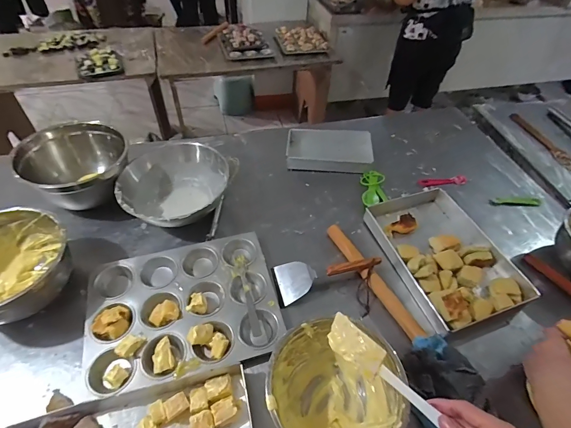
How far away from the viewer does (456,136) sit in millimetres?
1034

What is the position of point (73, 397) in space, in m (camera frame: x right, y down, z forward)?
(-0.332, 0.287, 0.509)

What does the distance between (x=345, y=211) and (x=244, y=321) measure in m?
0.370

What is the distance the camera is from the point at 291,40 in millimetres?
1724

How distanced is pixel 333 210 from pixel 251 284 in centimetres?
28.5

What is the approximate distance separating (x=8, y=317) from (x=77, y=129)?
0.409 meters

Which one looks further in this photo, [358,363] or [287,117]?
[287,117]

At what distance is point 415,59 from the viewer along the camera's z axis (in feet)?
5.542

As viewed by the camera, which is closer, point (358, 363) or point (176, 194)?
point (358, 363)

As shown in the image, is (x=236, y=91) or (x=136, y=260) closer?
(x=136, y=260)

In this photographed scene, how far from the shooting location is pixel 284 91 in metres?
2.286

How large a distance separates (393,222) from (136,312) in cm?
56.8

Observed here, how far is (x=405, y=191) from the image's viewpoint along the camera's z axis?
0.855 meters

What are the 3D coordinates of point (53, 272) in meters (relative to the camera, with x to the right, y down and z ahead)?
(-0.405, 0.103, 0.569)

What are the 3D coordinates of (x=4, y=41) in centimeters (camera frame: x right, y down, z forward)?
(-141.0, -86.4, 163.1)

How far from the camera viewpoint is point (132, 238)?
0.723 m

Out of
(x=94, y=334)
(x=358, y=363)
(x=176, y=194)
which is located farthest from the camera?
(x=176, y=194)

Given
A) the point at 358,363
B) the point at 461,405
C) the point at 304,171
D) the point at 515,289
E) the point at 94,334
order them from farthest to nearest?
1. the point at 304,171
2. the point at 515,289
3. the point at 94,334
4. the point at 358,363
5. the point at 461,405

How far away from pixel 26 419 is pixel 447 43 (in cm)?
196.5

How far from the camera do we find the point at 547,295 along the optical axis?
681 millimetres

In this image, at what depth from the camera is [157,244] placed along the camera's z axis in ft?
2.343

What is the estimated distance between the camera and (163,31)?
1800mm

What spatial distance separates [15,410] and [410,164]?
98.8 cm
